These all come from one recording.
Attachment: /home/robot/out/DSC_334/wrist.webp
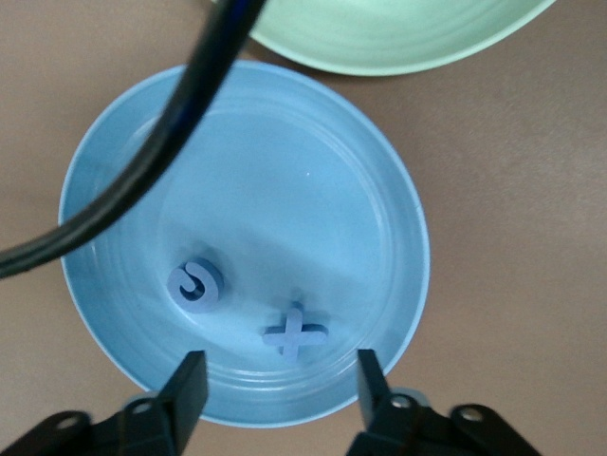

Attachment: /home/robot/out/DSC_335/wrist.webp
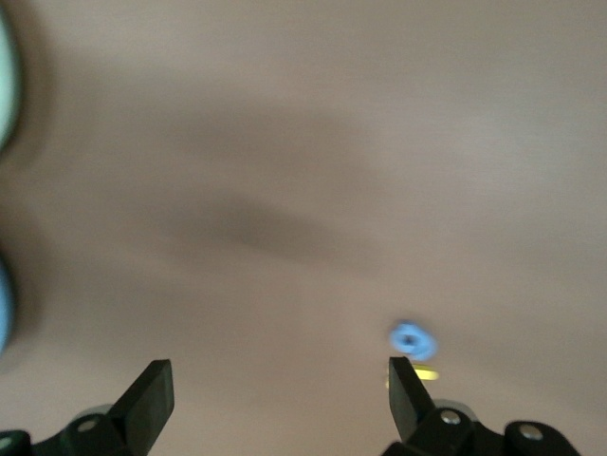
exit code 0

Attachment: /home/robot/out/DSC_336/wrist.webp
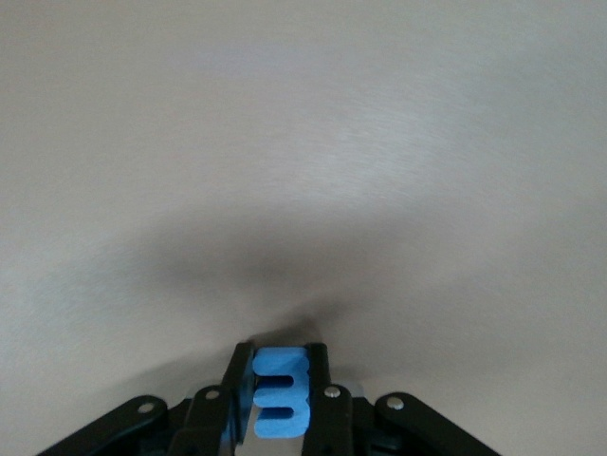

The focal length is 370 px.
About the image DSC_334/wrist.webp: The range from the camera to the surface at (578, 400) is 21.2 centimeters.
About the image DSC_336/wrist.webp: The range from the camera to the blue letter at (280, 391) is 14.5 centimeters.
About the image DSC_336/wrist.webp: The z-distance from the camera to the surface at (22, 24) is 14.9 centimeters.
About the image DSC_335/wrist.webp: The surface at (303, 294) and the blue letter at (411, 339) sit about 9.8 centimeters from each other.
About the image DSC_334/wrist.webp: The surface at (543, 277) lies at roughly 19.8 centimeters from the camera.
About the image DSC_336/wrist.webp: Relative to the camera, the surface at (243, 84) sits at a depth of 14.9 centimeters.
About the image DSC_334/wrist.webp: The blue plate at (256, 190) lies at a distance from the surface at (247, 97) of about 5.0 centimeters.
